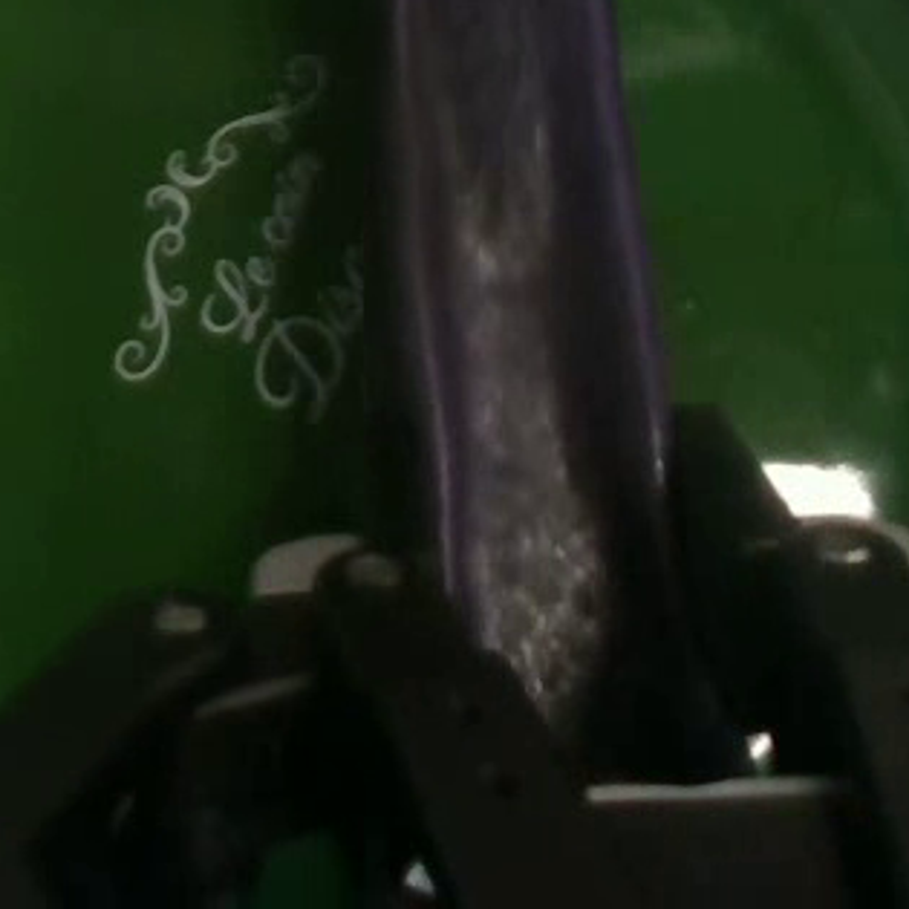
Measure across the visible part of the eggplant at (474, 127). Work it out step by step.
Real span ≈ 2.5 cm
Opposite edges: (390, 134), (620, 115)
Span in pixels = √((620 − 390)² + (134 − 115)²) = 231 px
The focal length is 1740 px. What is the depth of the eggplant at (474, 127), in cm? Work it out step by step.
Depth = focal length × real span ÷ span in pixels = 1740 × 2.5 ÷ 231 = 18.8 cm
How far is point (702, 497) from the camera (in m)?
0.16
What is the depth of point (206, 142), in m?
0.24
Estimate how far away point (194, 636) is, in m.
0.13
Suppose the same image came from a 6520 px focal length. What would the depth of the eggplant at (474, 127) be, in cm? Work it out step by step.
Depth = focal length × real span ÷ span in pixels = 6520 × 2.5 ÷ 231 = 70.6 cm
